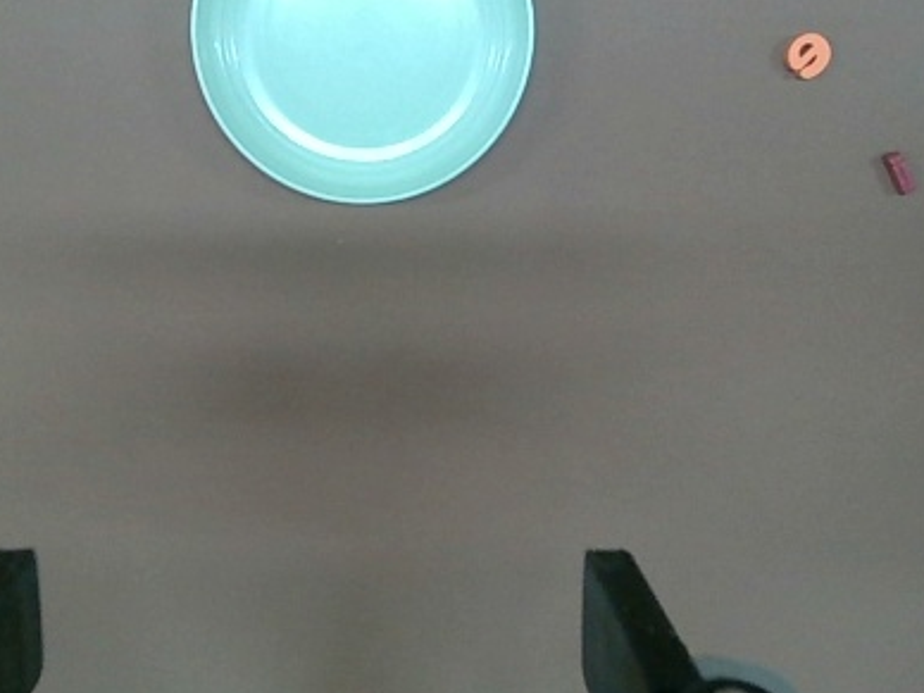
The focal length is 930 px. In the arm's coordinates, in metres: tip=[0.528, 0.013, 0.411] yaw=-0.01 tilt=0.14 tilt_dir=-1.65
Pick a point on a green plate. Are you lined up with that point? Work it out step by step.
Green plate: at (360, 25)
Spot straight below the gripper: (360, 172)
Error right in the image ~ 0.002 m
Error up in the image ~ 0.087 m
Image right, in the arm's axes = (cos(yaw), sin(yaw)) = (cos(-0.01), sin(-0.01)) = (1.000, -0.010)
Image up, in the arm's axes = (-sin(yaw), cos(yaw)) = (0.010, 1.000)
Move = error right * image right + error up * image up = 0.002 * (1.000, -0.010) + 0.087 * (0.010, 1.000) = (0.003, 0.087) m
Target = tip + move = (0.528, 0.013) + (0.003, 0.087) = (0.531, 0.100) m
Length of the move = sqrt(0.003**2 + 0.087**2) = 0.087 m
Lined up (within 0.02 m)? 0.087 >= 0.02, so no
